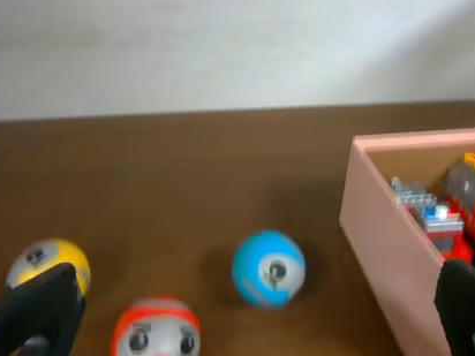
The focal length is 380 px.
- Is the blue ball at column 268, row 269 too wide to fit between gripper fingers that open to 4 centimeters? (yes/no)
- Yes.
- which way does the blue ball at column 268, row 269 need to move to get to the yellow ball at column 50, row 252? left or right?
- Left.
